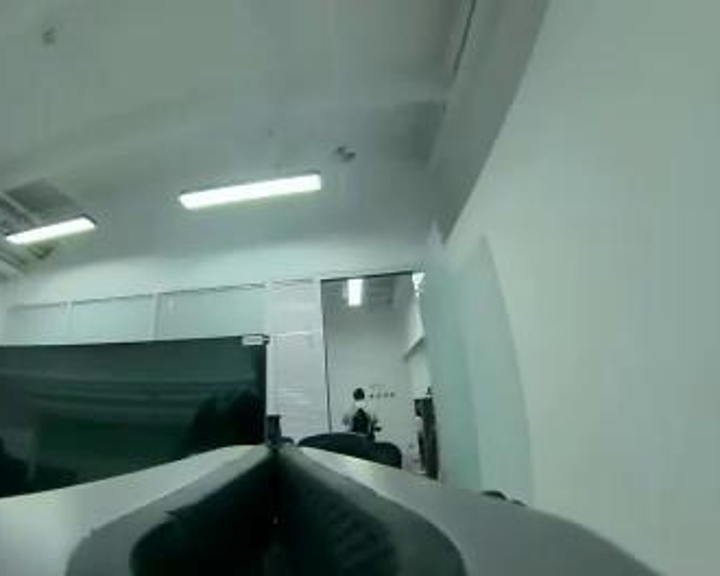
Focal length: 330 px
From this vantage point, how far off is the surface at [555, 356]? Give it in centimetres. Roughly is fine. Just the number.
170
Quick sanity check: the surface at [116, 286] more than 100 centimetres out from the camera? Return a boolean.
true
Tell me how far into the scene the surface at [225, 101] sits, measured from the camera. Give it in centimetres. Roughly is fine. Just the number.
263
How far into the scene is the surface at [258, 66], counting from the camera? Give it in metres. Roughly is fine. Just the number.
2.44
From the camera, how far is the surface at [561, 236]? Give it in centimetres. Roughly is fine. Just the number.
161
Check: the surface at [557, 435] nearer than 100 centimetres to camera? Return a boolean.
false
